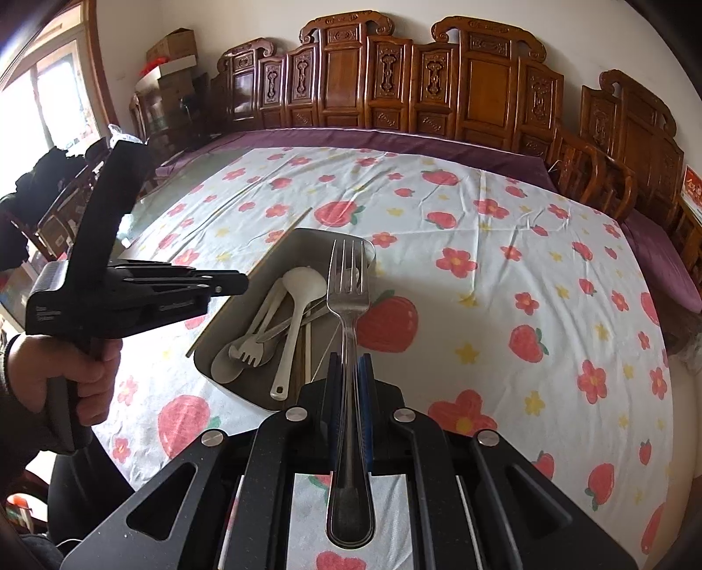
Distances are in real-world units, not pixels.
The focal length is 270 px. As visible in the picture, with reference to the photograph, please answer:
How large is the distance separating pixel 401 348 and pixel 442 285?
0.336 ft

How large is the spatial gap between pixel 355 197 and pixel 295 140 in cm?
85.5

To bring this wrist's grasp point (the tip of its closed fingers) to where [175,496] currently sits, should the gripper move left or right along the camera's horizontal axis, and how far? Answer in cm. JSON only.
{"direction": "left", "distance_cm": 4.7}

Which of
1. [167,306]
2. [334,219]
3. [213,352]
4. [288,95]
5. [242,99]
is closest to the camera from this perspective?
[167,306]

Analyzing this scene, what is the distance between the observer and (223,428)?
223 mm

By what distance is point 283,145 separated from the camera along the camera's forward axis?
1053 mm

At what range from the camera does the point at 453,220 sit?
40.2cm

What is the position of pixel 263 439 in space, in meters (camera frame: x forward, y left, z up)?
(0.067, 0.025, -0.041)

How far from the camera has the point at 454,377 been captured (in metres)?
0.242

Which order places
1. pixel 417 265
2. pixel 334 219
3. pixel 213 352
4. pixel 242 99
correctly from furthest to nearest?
pixel 242 99, pixel 334 219, pixel 417 265, pixel 213 352

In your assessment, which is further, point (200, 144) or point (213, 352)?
point (200, 144)

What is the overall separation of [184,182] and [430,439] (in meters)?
0.884

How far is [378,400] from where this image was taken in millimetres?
90

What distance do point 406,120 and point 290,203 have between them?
93.8 cm

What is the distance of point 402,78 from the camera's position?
3.021 ft

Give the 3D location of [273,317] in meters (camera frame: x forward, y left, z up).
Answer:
(0.305, 0.088, -0.025)

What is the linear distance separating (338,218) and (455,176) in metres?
0.289

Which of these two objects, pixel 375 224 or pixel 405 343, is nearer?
pixel 405 343

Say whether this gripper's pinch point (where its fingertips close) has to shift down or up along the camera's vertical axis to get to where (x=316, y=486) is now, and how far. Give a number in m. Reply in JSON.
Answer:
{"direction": "down", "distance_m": 0.126}

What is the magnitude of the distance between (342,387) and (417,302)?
0.719 feet

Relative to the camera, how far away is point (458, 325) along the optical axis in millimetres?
280

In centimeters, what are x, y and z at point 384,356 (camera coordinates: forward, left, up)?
(26.5, -3.5, -6.1)

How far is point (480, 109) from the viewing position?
862mm

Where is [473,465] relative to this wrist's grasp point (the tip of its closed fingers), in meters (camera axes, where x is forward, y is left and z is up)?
(-0.067, -0.035, -0.014)

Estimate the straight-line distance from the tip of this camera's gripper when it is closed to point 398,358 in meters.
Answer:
0.144

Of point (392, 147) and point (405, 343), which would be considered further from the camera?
point (392, 147)

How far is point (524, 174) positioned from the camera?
2.452ft
